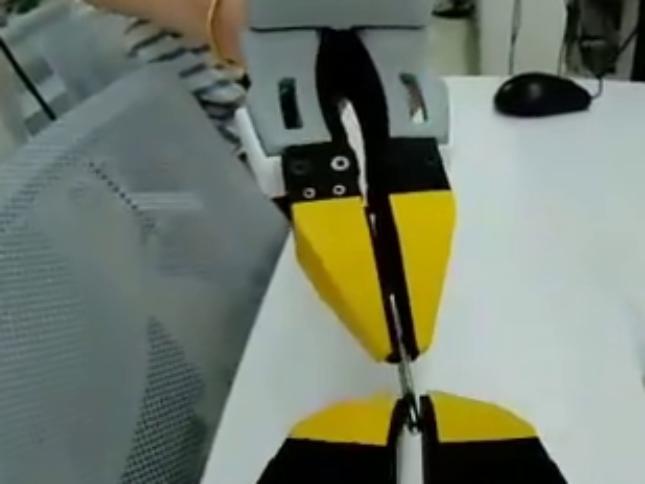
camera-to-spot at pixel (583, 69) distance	202 centimetres
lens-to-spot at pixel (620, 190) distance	30 centimetres
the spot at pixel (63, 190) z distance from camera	21 centimetres
